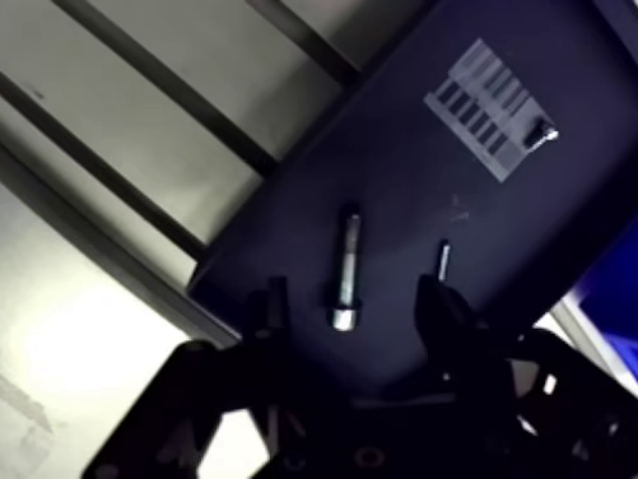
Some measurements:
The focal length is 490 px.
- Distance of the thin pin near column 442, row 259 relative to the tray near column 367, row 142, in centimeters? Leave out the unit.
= 6.1
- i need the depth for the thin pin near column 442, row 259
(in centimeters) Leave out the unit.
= 20.9
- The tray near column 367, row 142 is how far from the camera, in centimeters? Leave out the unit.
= 19.0
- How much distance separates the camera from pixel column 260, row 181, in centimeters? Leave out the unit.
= 20.2
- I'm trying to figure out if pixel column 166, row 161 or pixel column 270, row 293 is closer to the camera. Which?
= pixel column 270, row 293
